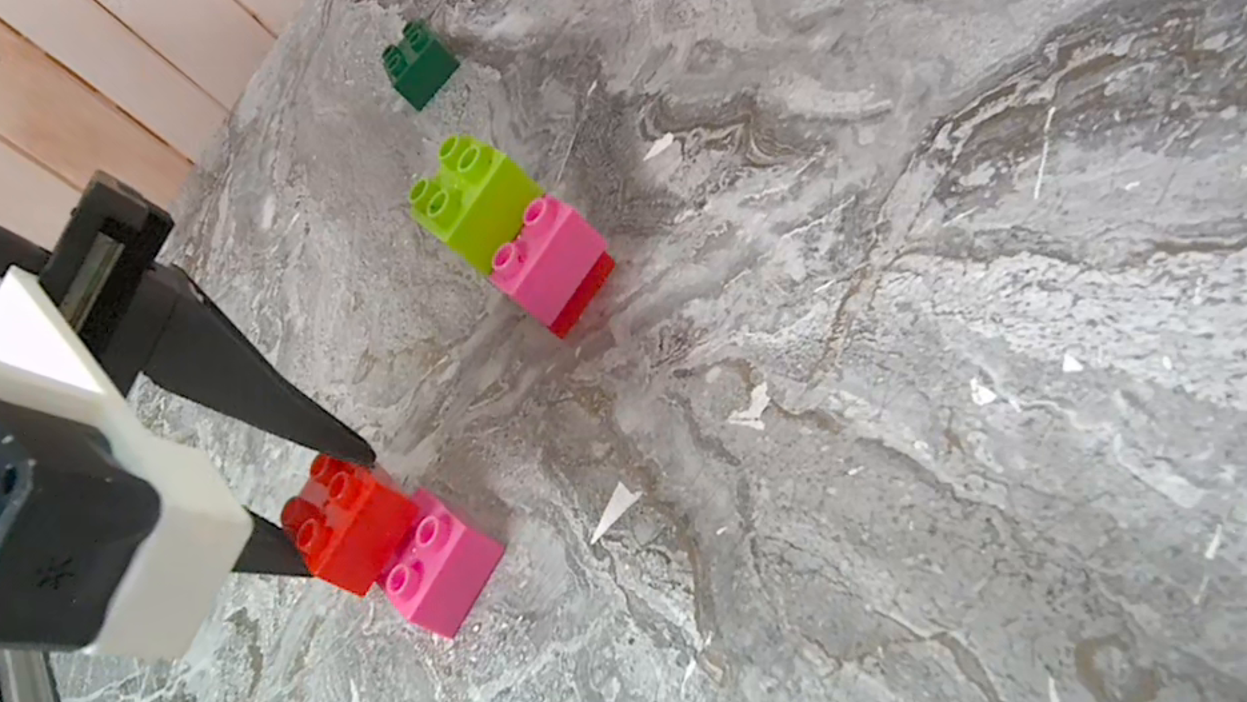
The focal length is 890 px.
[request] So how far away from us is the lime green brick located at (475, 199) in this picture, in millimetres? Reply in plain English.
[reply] The lime green brick located at (475, 199) appears at a camera distance of 280 millimetres.
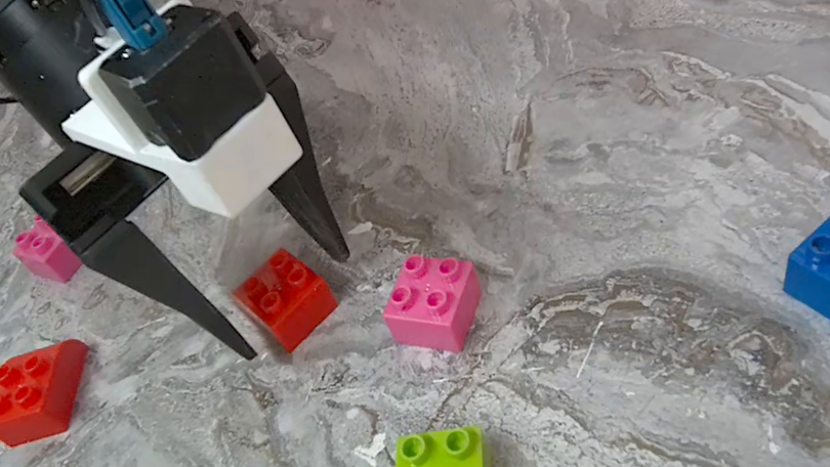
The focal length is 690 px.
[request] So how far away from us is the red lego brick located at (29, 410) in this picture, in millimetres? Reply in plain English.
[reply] The red lego brick located at (29, 410) appears at a camera distance of 322 millimetres.
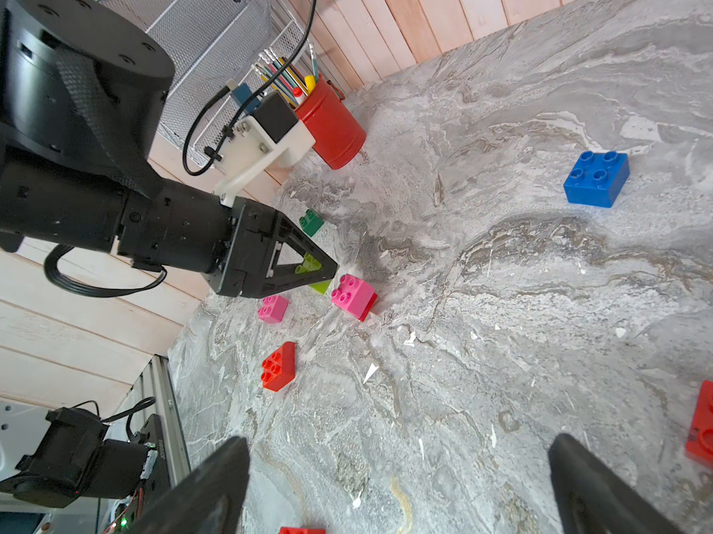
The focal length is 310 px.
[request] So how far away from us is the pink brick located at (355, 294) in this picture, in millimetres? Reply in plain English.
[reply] The pink brick located at (355, 294) appears at a camera distance of 324 millimetres.
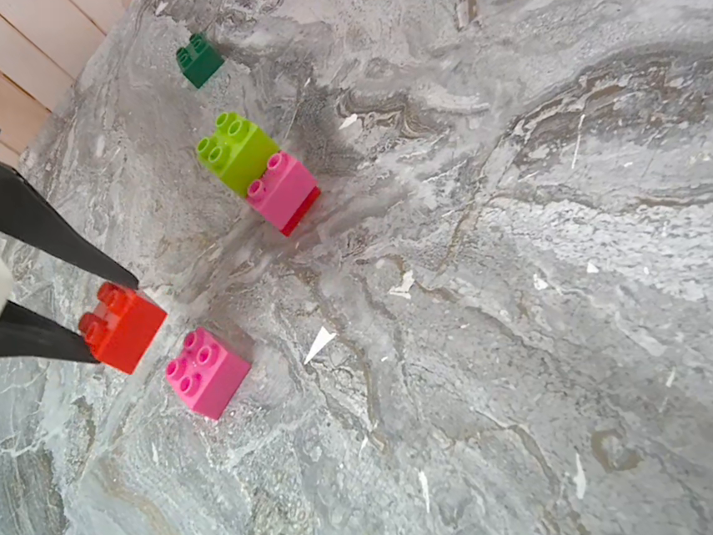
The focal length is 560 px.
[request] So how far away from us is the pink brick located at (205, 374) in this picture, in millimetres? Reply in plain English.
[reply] The pink brick located at (205, 374) appears at a camera distance of 286 millimetres.
